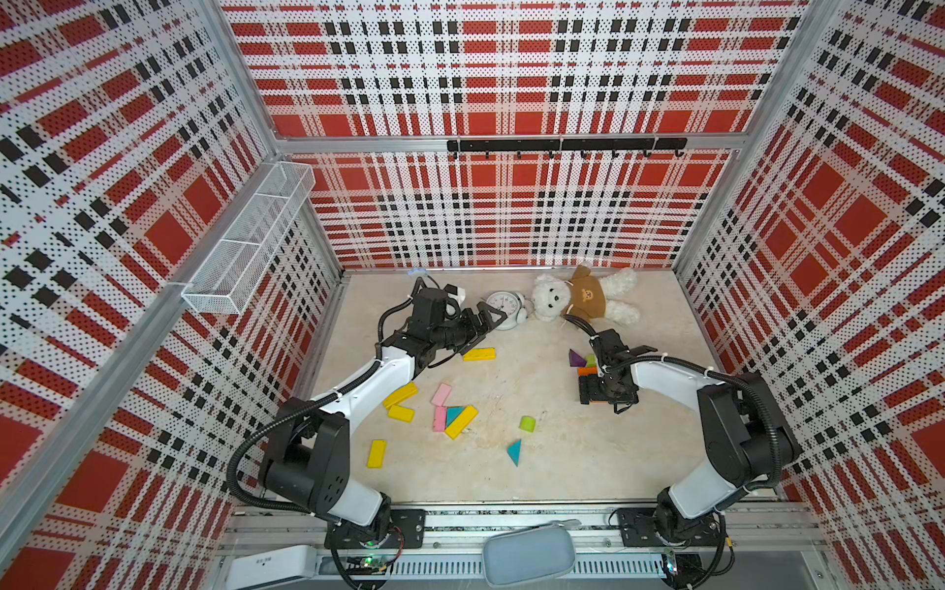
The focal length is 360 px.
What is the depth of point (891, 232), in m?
0.604
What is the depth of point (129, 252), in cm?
56.3
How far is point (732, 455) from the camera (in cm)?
46.3
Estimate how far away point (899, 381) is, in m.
0.594
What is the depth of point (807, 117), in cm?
76.5
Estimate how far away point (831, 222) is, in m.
0.711
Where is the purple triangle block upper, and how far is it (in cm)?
(575, 361), 98.2 cm
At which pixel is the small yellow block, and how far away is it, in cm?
(400, 414), 90.7 cm
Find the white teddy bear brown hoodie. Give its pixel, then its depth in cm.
(587, 295), 106.3 cm
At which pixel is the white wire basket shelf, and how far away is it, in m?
(224, 282), 0.695 m
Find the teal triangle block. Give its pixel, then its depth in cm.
(515, 450), 84.8 cm
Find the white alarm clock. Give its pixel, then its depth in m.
(511, 304), 1.090 m
